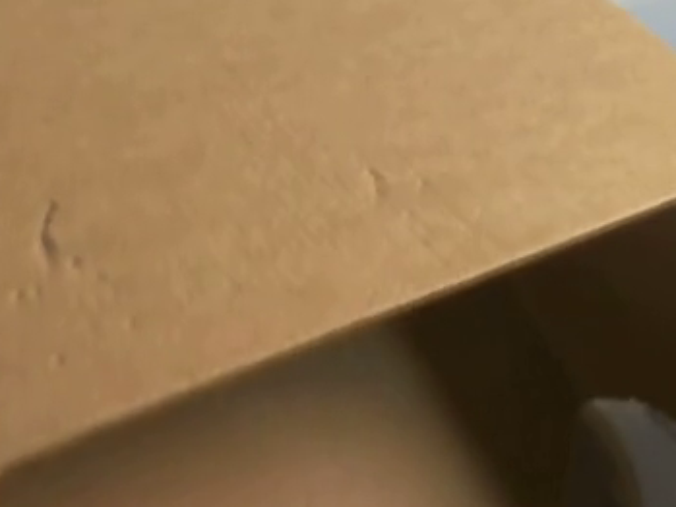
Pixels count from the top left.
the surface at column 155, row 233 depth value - 27.5 cm.
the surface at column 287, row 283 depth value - 27.7 cm.
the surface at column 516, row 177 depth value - 33.2 cm.
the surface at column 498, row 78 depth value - 36.3 cm.
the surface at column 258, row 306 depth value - 26.8 cm.
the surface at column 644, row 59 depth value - 39.3 cm.
